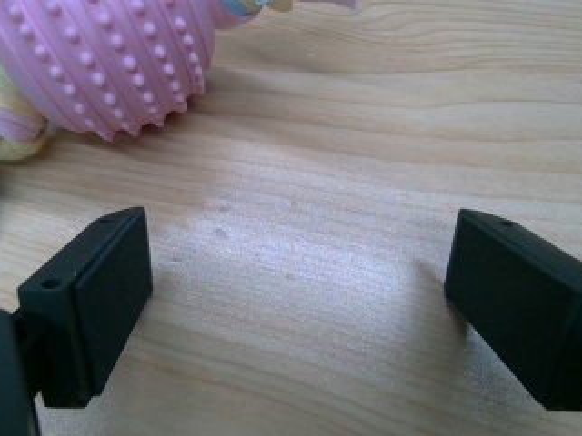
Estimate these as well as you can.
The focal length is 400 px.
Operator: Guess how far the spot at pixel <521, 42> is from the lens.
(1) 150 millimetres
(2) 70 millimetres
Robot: 1
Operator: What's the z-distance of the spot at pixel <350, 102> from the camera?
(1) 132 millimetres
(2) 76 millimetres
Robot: 1
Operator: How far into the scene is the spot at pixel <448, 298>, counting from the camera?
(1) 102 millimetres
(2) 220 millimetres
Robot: 1
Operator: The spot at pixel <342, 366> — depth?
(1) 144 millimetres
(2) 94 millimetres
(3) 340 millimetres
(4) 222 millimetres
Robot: 2
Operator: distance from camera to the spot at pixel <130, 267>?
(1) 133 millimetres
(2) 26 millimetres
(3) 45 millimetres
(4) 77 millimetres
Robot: 4
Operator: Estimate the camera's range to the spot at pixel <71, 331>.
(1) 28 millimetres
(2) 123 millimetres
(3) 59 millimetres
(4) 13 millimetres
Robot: 3
